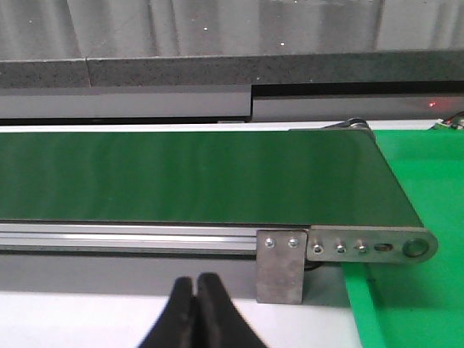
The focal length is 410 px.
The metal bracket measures 33 mm across.
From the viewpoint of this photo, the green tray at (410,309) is 300 mm away.
